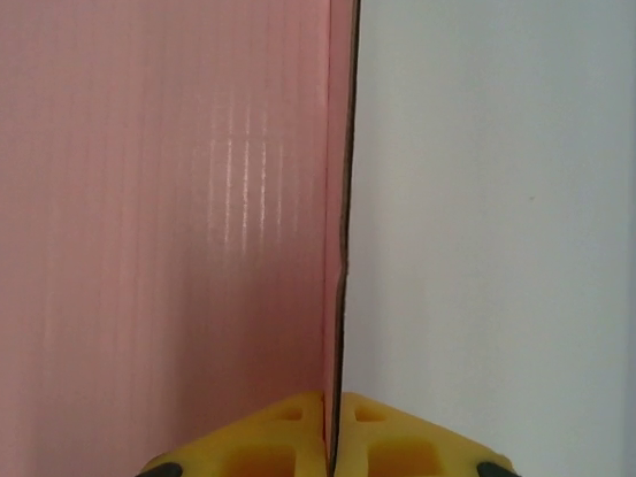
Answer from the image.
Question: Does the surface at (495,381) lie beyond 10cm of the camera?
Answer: Yes

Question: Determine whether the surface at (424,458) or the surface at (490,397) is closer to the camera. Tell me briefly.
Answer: The surface at (424,458), it seems.

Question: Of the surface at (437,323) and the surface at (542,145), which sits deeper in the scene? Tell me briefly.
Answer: Looks like the surface at (542,145).

